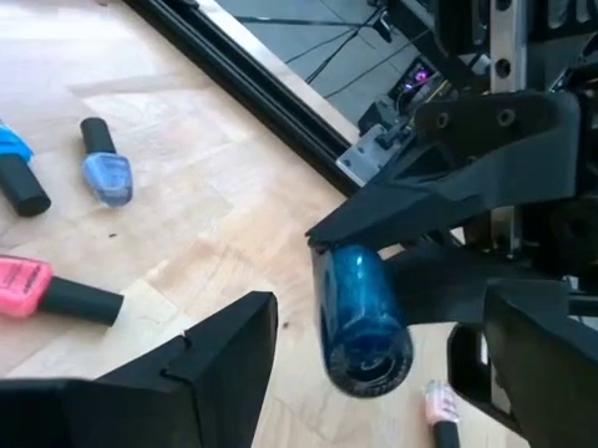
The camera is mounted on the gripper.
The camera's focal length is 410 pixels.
end effector tip to the pink bottle at (15, 284) distance = 15.6 centimetres
the blue glitter nail polish bottle at (360, 317) left/right from fingers = 0.6 centimetres left
